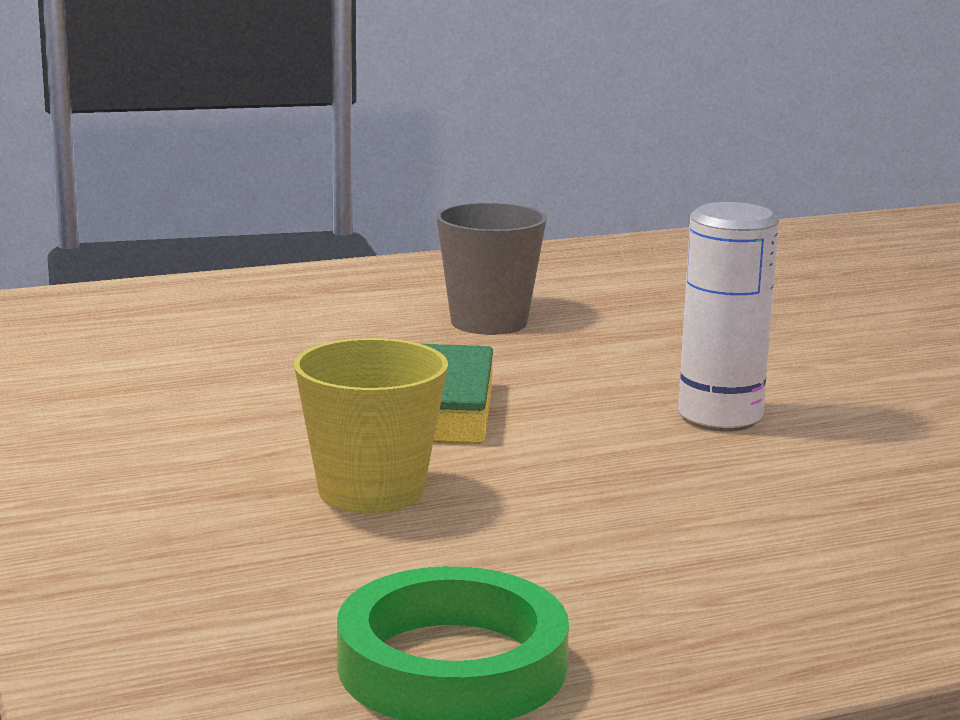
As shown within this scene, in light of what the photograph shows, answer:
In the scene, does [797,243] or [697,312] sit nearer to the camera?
[697,312]

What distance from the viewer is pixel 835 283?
135.1cm

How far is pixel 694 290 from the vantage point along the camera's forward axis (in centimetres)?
102.7

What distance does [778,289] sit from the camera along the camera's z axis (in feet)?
4.37

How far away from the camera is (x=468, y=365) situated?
1.07m

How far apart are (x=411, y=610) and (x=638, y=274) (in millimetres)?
616

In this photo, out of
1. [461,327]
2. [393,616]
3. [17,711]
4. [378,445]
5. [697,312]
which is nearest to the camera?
[17,711]

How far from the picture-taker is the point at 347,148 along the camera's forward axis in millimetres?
2368

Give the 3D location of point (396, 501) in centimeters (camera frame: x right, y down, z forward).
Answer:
(-4.6, 7.7, 92.6)

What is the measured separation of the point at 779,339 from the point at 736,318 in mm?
208

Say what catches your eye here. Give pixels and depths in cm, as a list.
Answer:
- cup (371,425): 89.8 cm

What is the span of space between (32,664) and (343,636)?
0.472ft

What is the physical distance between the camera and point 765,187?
11.813 feet

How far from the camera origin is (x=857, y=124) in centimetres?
360.6

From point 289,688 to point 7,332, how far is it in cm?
53.9

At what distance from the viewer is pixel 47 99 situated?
2.25 m

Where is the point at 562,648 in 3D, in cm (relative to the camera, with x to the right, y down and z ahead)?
(3.6, 12.7, 74.8)

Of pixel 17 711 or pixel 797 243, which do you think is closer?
pixel 17 711
